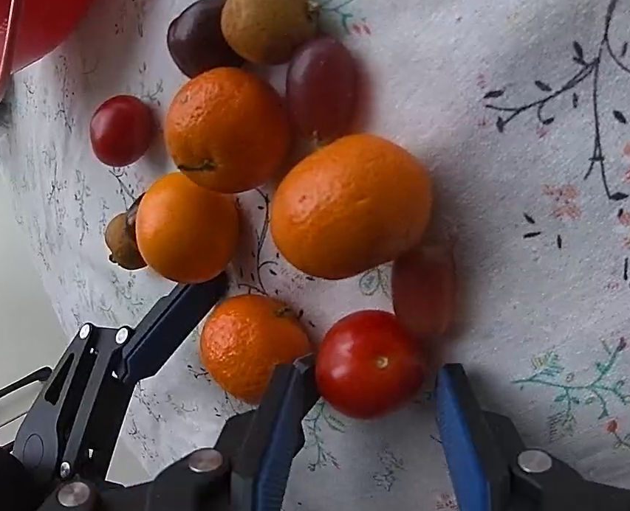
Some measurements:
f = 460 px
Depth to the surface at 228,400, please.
0.226 m

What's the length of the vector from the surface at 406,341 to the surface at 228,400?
0.139 m

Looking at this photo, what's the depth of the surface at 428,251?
0.111 m

